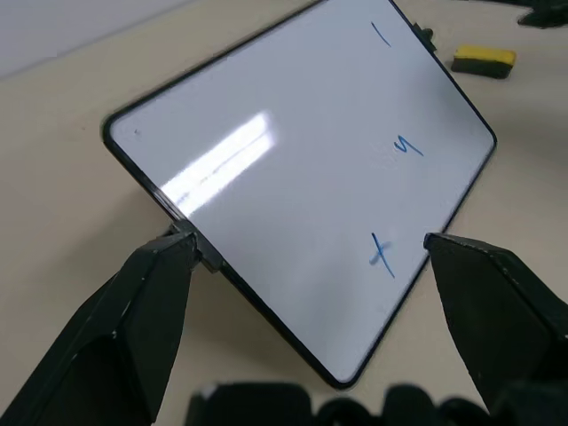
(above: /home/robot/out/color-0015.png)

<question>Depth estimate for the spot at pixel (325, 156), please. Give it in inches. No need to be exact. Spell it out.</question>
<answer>eight inches</answer>
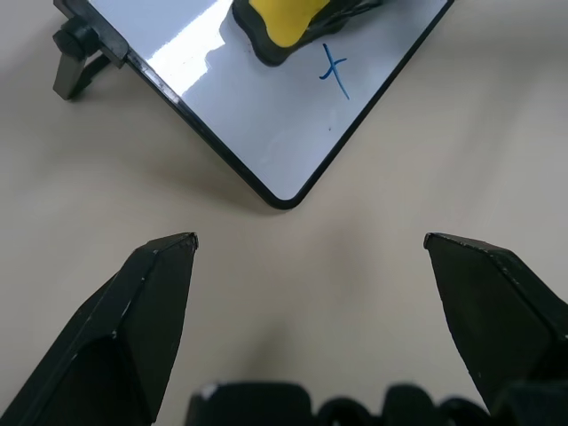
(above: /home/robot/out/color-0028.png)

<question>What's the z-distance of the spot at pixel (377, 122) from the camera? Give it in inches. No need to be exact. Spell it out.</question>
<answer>seven inches</answer>
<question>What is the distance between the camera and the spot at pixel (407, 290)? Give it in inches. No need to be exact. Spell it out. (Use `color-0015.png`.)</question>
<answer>eight inches</answer>
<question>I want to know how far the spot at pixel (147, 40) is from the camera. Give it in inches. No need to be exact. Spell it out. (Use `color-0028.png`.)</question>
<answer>five inches</answer>
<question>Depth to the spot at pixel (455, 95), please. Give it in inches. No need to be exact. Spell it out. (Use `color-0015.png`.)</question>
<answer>ten inches</answer>
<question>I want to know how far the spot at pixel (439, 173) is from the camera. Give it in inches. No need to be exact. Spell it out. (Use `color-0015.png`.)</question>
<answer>nine inches</answer>
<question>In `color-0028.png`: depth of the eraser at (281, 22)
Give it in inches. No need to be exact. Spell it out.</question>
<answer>six inches</answer>
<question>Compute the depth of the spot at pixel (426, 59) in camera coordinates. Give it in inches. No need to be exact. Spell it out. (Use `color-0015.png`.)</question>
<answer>ten inches</answer>
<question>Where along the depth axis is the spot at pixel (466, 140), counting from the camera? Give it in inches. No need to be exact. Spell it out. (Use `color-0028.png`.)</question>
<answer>seven inches</answer>
